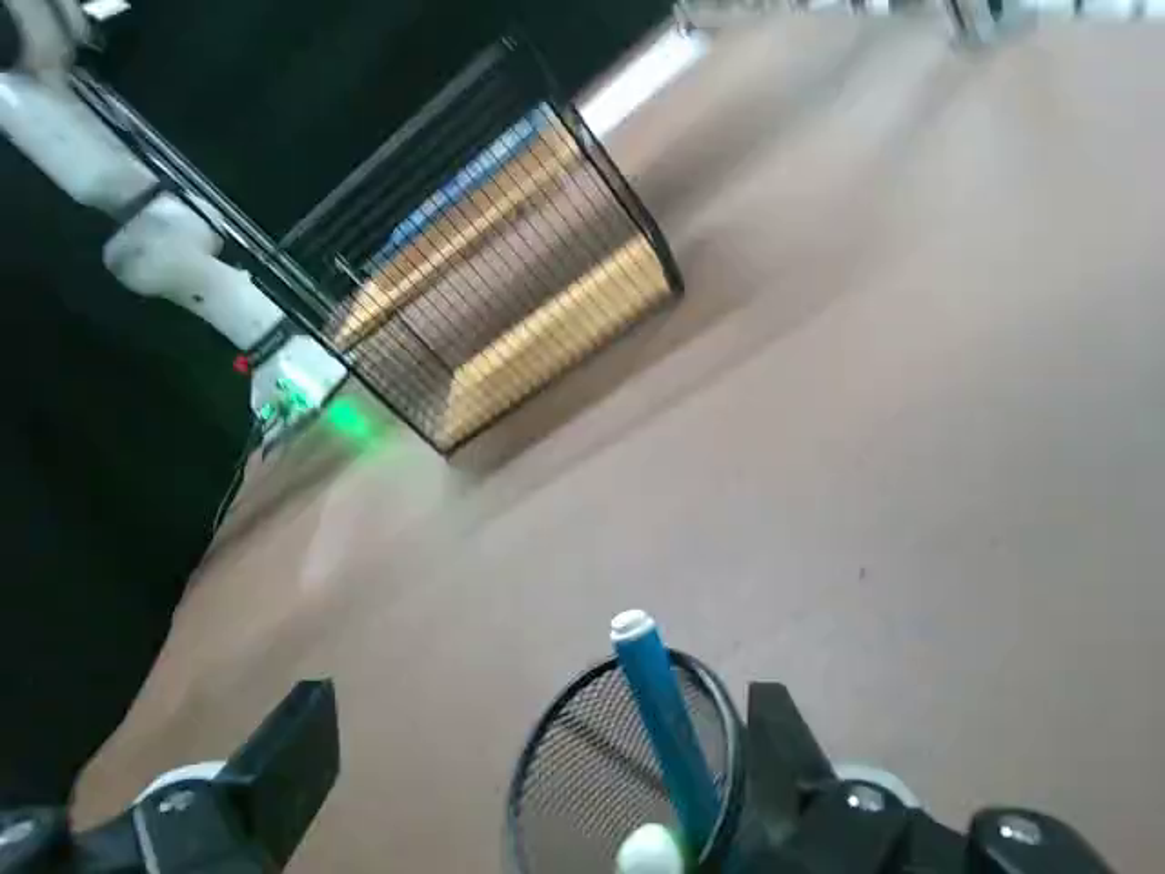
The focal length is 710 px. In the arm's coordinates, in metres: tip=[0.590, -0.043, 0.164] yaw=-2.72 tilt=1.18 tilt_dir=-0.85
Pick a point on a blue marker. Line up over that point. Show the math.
Blue marker: at (645, 663)
Going straight down, the gripper lands at: (721, 828)
Offset right in the image ≈ -0.009 m
Offset up in the image ≈ 0.047 m
Image right, in the arm's axes = (cos(yaw), sin(yaw)) = (cos(-2.72), sin(-2.72)) = (-0.912, -0.409)
Image up, in the arm's axes = (-sin(yaw), cos(yaw)) = (0.409, -0.912)
Move = offset right × image right + offset up × image up = -0.009 × (-0.912, -0.409) + 0.047 × (0.409, -0.912) = (0.027, -0.039) m
Target = tip + move = (0.590, -0.043) + (0.027, -0.039) = (0.617, -0.082) m
Distance to move = √(0.027² + (-0.039)²) = 0.047 m
Already lined up (within 0.02 m)? 0.047 ≥ 0.02, so no
